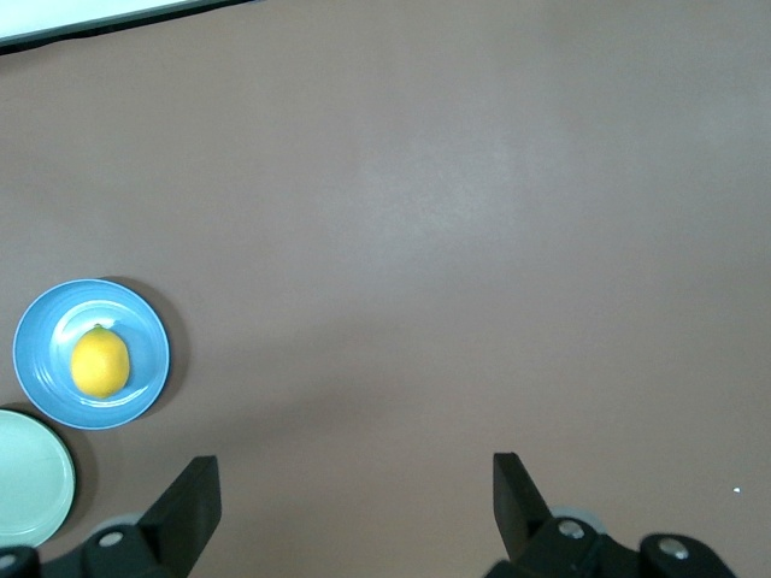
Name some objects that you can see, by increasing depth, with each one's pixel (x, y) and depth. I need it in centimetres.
yellow lemon: [100, 363]; 56.4 cm
blue plate: [46, 335]; 60.6 cm
mint green plate: [36, 467]; 61.4 cm

